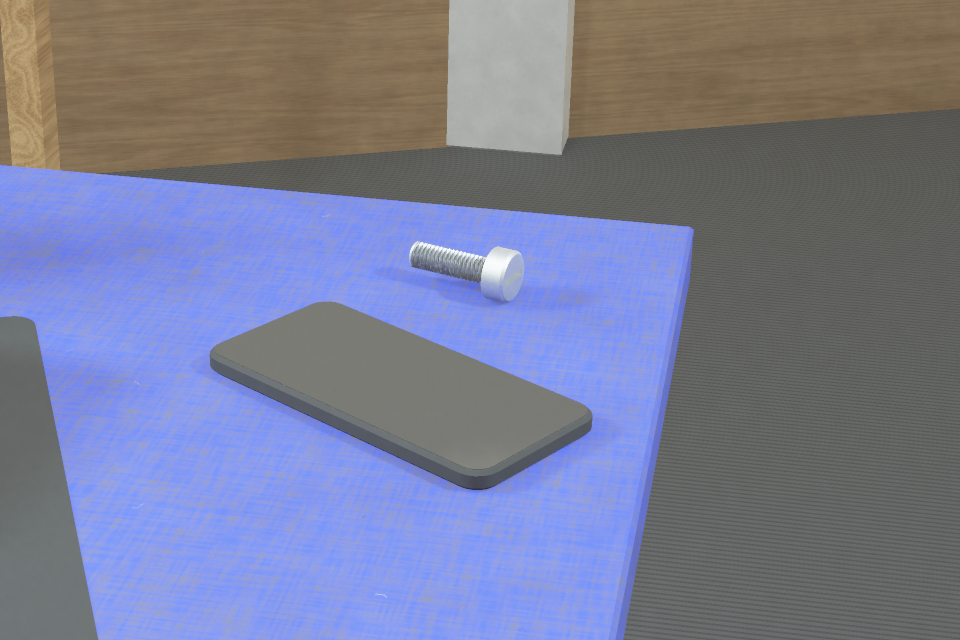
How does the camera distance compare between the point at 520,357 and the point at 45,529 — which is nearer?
the point at 45,529

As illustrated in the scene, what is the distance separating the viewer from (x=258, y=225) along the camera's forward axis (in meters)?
0.90

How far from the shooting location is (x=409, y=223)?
91.1cm

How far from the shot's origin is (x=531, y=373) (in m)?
0.77

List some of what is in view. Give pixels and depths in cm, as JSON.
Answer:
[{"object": "bolt", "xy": [488, 272], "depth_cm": 82.2}]

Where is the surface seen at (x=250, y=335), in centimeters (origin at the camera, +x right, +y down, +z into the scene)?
(-9.2, 0.6, 78.0)

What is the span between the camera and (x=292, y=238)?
89.1 centimetres

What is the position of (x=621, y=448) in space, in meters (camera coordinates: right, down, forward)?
(0.052, 0.047, 0.721)

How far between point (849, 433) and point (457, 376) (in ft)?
6.21

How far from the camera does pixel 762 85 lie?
11.939ft

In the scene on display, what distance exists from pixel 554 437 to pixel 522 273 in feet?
0.46

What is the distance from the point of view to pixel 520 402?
2.409ft

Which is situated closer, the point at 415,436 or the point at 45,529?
the point at 45,529

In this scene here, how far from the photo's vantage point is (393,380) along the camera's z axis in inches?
29.44

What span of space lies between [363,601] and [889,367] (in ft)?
7.28

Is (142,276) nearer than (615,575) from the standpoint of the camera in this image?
No

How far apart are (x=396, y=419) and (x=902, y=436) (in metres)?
1.95

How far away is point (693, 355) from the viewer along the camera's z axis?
9.101 feet
